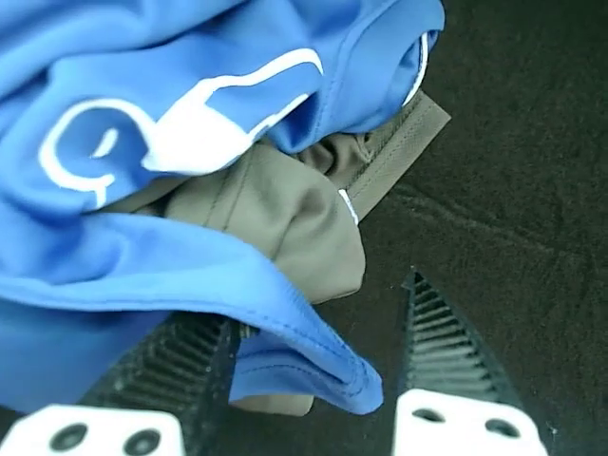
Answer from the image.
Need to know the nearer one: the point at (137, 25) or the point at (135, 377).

the point at (135, 377)

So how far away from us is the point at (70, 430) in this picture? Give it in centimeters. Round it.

7cm

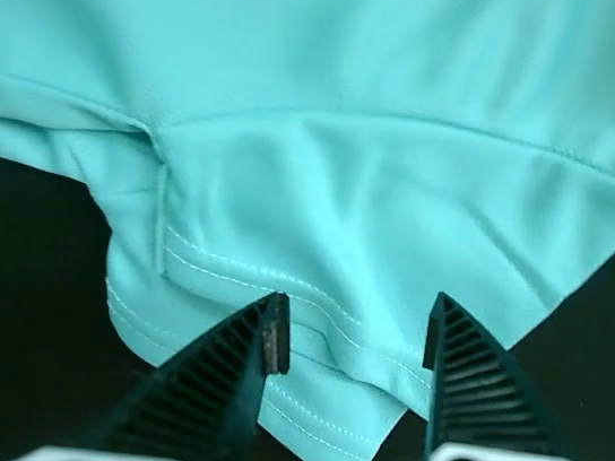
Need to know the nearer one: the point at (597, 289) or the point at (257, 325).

the point at (257, 325)

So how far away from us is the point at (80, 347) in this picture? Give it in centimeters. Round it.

17cm

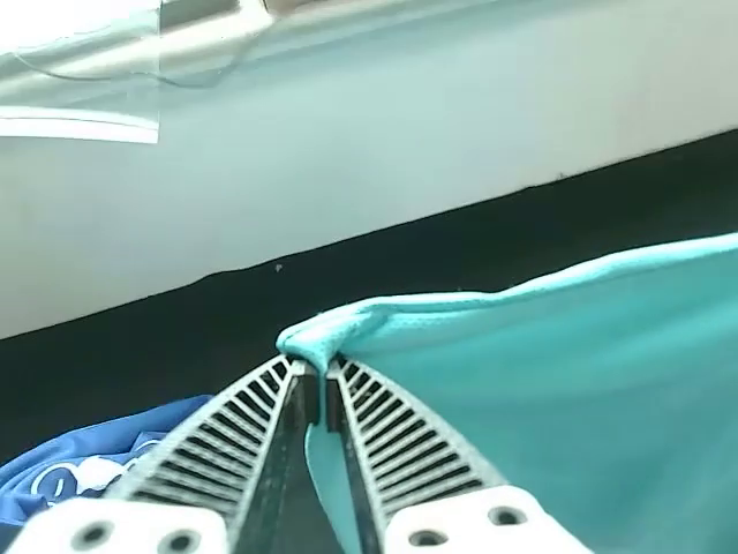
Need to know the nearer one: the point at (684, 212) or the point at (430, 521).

the point at (430, 521)

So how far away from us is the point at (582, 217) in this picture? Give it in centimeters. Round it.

71cm

